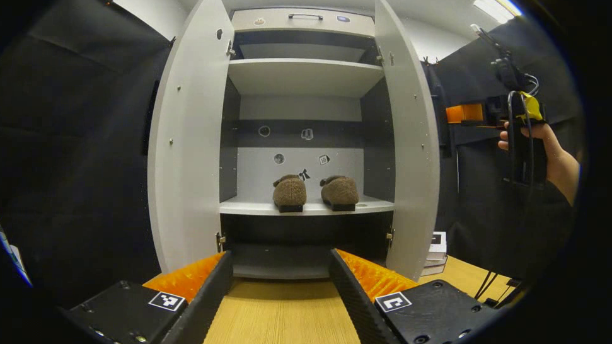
Operator: Taking depth into account, what's the distance between pixel (211, 185) and the handle near (306, 16) in cm? Use a full sentence.
Robot: From pixel (211, 185) to the handle near (306, 16) it is 70.3 centimetres.
Operator: What's the z-distance of the handle near (306, 16) from the camera in cm? Use a full sentence.
Robot: The camera is separated from the handle near (306, 16) by 50.5 centimetres.
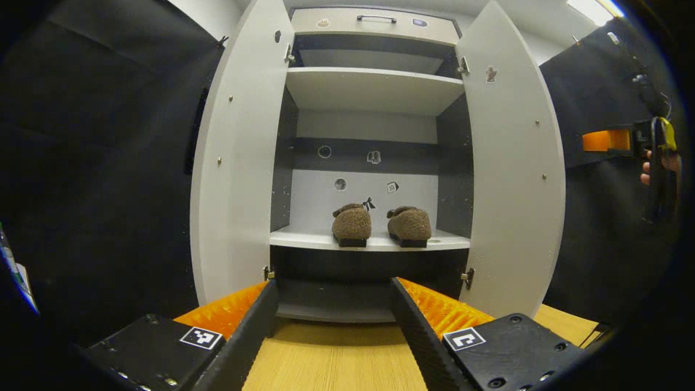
Operator: Taking depth into account, what's the distance between pixel (348, 127) and the white shoe cabinet near (373, 88) in cm? Use a full sentence.
Robot: From pixel (348, 127) to the white shoe cabinet near (373, 88) it is 19.3 centimetres.
Operator: What's the z-distance of pixel (160, 155) from the camera in cm? Use a full sentence.
Robot: The camera is separated from pixel (160, 155) by 72.0 centimetres.
